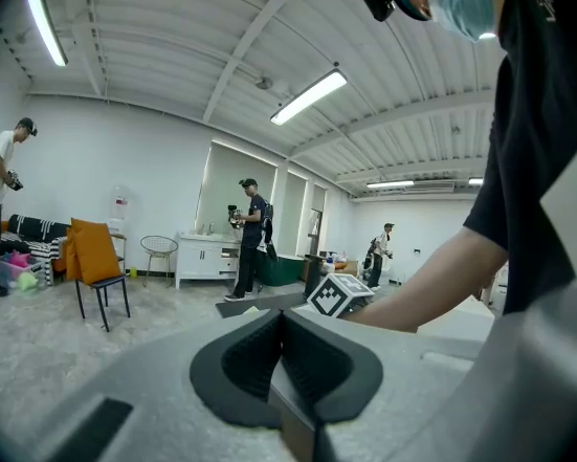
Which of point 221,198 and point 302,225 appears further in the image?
point 302,225

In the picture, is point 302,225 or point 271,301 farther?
point 302,225

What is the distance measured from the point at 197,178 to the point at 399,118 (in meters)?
3.292

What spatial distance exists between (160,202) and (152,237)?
581 millimetres

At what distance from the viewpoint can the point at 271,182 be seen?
357.6 centimetres

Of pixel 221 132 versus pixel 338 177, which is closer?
pixel 221 132

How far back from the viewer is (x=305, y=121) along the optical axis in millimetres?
2391

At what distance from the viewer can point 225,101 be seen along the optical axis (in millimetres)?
1987

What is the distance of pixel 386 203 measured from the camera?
4.686m

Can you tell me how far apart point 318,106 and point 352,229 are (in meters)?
4.369

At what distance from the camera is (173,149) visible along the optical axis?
2.153 m

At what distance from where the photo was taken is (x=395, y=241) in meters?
4.396

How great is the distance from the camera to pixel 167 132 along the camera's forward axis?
2.028 metres

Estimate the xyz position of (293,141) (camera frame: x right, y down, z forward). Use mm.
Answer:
(121, -1882, 3087)

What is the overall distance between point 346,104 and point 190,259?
3.179m

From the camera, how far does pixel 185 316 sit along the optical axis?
55.41 inches

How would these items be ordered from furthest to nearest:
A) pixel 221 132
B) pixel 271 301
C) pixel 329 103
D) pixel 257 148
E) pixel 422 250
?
pixel 422 250 → pixel 257 148 → pixel 221 132 → pixel 329 103 → pixel 271 301

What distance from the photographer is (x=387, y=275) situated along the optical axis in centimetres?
432.8

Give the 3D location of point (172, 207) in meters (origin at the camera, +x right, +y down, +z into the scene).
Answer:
(-1.928, -0.391, 2.248)

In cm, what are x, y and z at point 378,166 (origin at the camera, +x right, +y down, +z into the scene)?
(218.2, -157.1, 340.5)

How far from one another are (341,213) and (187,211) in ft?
14.464

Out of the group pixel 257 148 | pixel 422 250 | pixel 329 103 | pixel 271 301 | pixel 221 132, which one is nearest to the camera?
pixel 271 301

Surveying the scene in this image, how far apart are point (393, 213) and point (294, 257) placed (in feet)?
11.630
